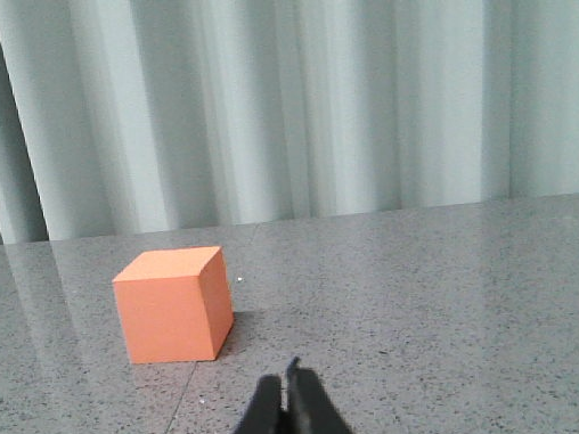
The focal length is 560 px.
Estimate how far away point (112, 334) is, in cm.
44.1
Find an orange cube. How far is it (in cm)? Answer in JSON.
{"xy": [173, 295], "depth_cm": 36.8}
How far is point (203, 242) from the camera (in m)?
0.657
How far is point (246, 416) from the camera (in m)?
0.094
